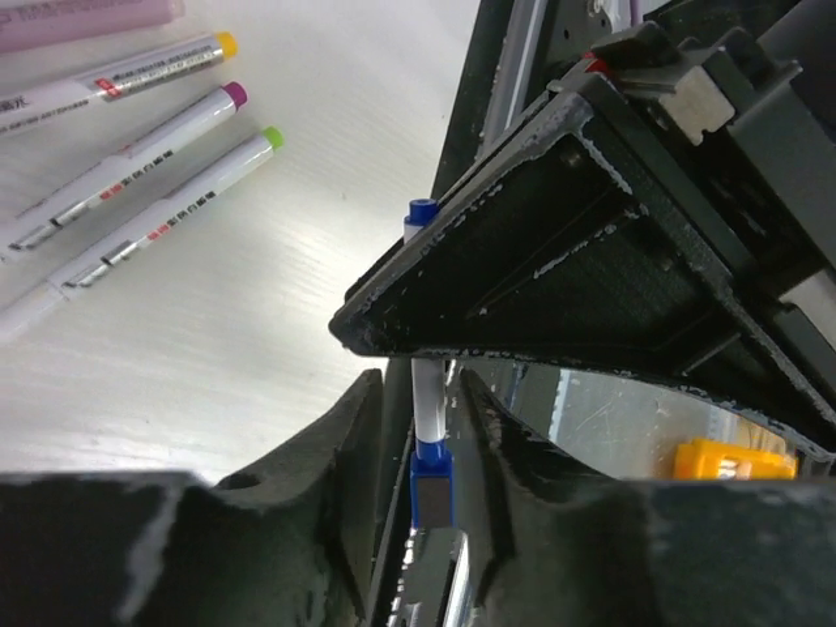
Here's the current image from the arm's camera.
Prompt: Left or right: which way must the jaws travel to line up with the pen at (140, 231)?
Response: From what I can see, left.

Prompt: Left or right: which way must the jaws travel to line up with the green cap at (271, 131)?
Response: From what I can see, left.

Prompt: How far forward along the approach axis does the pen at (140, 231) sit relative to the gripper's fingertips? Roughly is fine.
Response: It's 0.05 meters.

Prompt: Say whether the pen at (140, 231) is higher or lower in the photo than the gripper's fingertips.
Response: In the photo, the pen at (140, 231) appears higher than the gripper's fingertips.

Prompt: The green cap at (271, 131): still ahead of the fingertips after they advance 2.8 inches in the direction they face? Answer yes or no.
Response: yes

